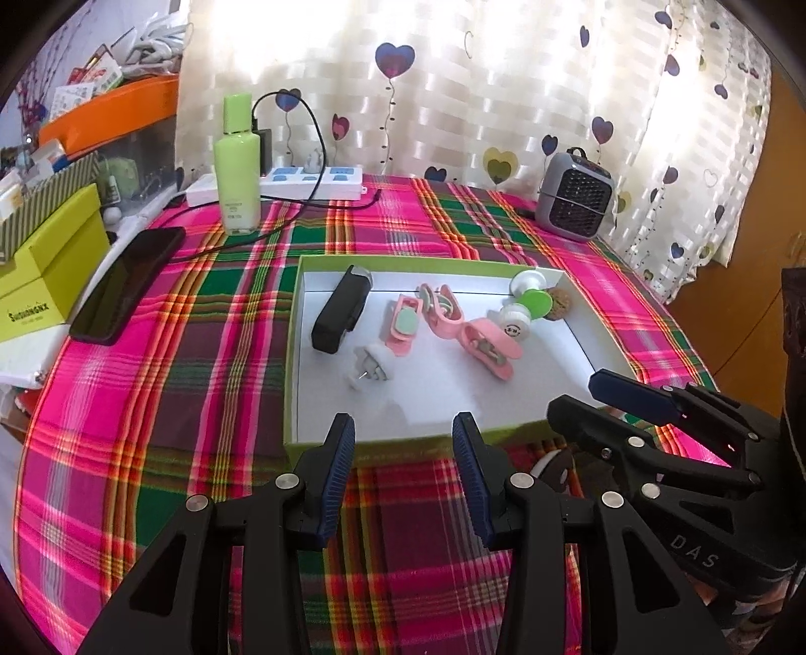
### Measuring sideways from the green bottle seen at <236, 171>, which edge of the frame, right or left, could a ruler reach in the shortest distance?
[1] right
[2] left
2

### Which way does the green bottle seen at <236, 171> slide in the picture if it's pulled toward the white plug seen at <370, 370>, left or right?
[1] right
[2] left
1

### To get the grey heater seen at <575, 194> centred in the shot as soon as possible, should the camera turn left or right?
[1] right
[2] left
1

